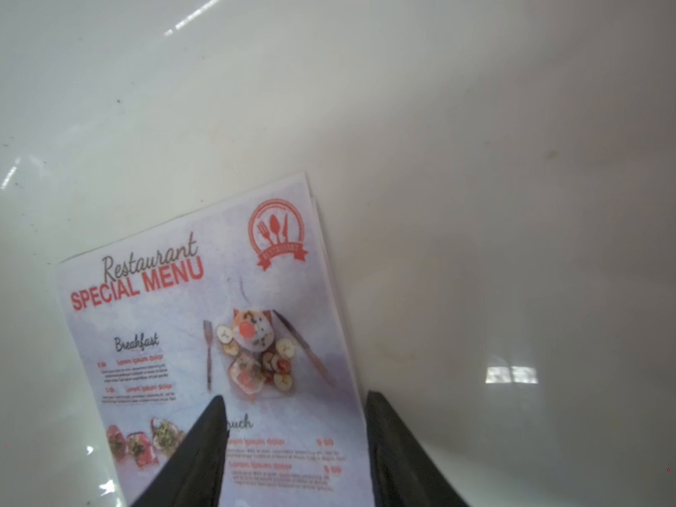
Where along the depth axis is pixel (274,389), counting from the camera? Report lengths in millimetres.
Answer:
107
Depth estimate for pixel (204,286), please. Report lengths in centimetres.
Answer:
10.5
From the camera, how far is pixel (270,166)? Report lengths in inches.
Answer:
3.6
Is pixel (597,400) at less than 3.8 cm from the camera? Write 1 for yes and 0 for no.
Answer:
0
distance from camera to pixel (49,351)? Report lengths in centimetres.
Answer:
13.1
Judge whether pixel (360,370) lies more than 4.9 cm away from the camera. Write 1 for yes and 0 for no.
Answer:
1
